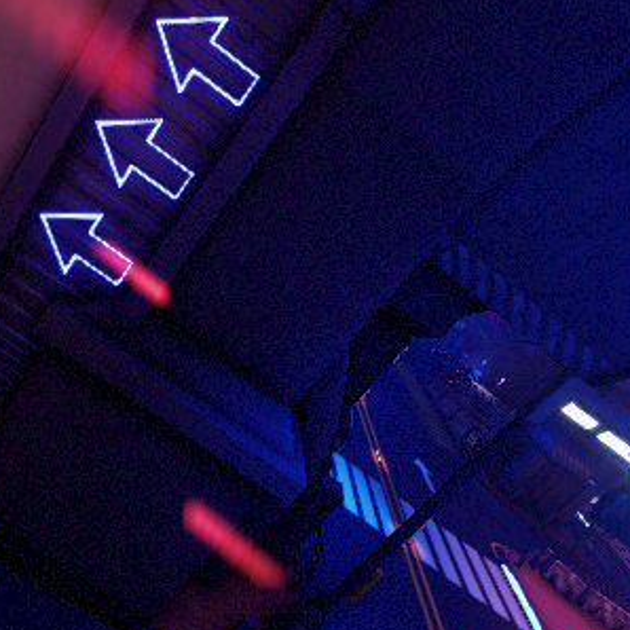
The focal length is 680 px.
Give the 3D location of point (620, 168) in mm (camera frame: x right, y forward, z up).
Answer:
(3869, 10257, 1853)

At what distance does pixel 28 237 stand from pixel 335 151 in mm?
4269

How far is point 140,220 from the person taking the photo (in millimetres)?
9083

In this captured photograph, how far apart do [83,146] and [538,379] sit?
64180mm

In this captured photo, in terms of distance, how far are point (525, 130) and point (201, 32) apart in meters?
4.02

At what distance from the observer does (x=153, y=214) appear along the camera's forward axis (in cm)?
908

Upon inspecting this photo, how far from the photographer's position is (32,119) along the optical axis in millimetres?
9097

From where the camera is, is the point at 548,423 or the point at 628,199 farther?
the point at 548,423

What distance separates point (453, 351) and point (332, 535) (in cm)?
4539

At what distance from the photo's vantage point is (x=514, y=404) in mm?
67101

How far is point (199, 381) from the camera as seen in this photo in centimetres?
955

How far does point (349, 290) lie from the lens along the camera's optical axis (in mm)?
9683

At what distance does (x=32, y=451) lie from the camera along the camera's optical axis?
9.50 meters

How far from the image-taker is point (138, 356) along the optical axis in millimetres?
9191

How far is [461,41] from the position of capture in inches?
333

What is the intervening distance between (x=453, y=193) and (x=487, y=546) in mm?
22191

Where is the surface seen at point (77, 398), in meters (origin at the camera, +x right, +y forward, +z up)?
(-3.47, 9.33, -1.22)

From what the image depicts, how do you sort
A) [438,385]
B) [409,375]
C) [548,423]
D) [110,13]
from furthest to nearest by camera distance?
1. [438,385]
2. [409,375]
3. [548,423]
4. [110,13]

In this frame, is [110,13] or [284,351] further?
[284,351]

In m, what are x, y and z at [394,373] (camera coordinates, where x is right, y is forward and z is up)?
(4.71, 45.35, -3.95)

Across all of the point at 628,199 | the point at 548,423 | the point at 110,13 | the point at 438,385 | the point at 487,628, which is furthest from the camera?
the point at 438,385

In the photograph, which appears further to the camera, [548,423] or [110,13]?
[548,423]

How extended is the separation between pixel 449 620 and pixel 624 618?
13384mm
